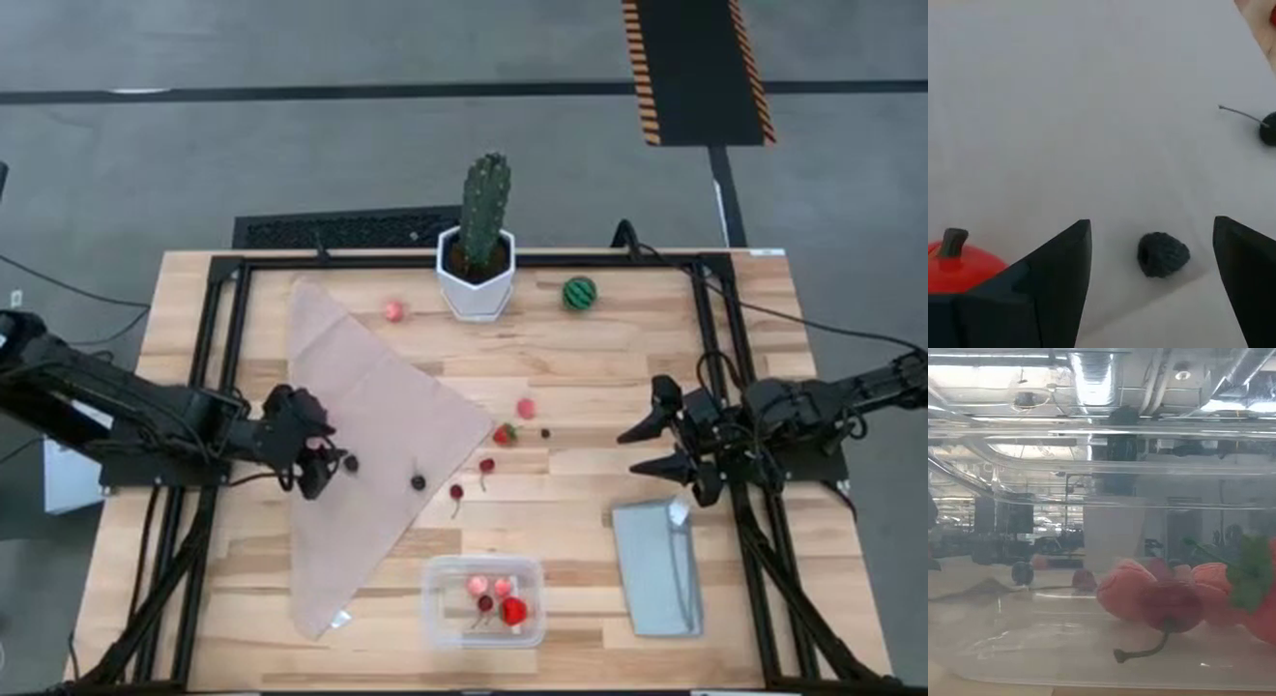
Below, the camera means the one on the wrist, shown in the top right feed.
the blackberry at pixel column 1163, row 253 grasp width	0.029 m
